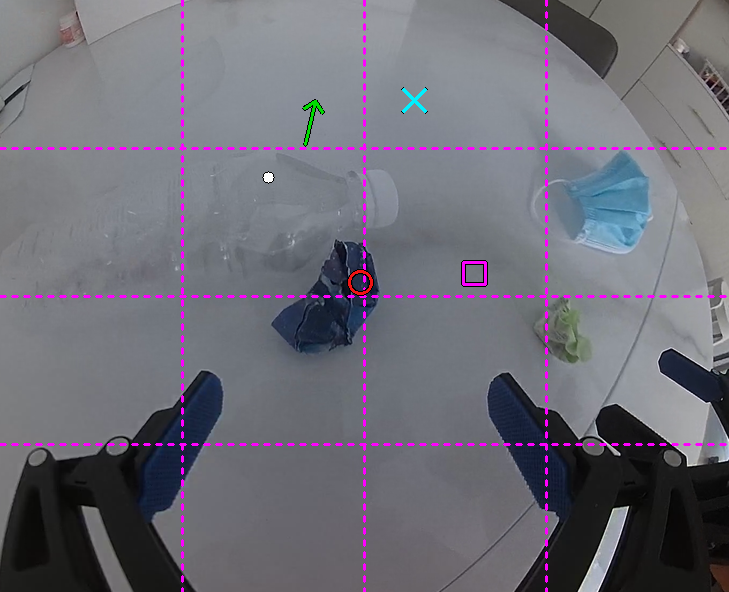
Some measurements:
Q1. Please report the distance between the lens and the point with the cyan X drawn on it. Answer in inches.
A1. 10.0

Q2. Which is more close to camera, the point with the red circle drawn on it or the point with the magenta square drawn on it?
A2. point with the red circle drawn on it

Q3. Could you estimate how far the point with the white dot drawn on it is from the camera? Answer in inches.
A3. 5.6

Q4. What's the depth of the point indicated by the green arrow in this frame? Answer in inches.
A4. 9.1

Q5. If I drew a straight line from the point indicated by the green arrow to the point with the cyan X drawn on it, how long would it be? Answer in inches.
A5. 3.5

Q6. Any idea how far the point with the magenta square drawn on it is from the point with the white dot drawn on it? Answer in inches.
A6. 5.5

